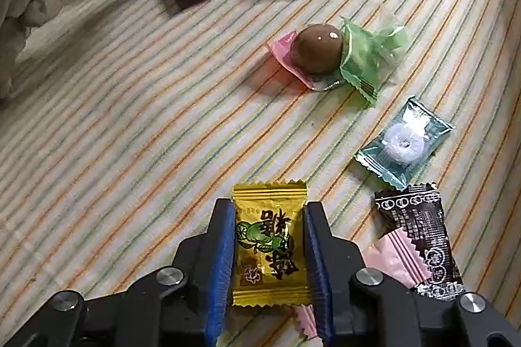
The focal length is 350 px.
After releasing the yellow candy packet at column 269, row 243, which way in the camera image should the wrist move to get to the green wrapper, left or right? Return JSON.

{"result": "right"}

In the horizontal range covered by the green wrapper and the yellow candy packet at column 269, row 243, is the green wrapper at the left or right end? Return JSON.

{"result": "right"}

If the photo is revealed on screen with a downward wipe, which of the teal mint packet at column 406, row 142 or the green wrapper shows up first? Return JSON.

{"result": "the green wrapper"}

If the photo were read like a map with north at the top, which of the green wrapper or the teal mint packet at column 406, row 142 would be further north? Return JSON.

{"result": "the green wrapper"}

